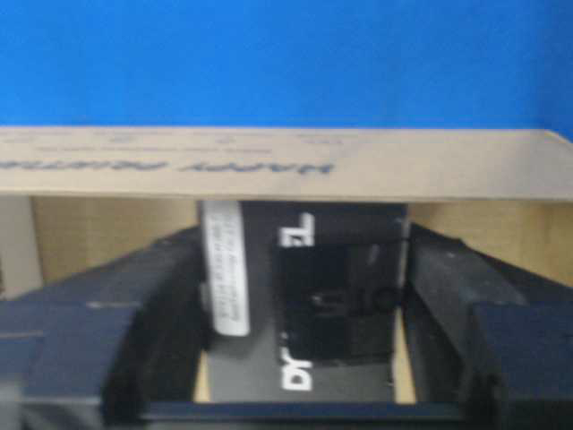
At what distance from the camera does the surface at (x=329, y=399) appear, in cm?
Estimated at 14.0 centimeters.

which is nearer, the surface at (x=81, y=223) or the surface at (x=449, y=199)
The surface at (x=449, y=199) is in front.

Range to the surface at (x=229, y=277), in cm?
Around 13.0 centimeters.

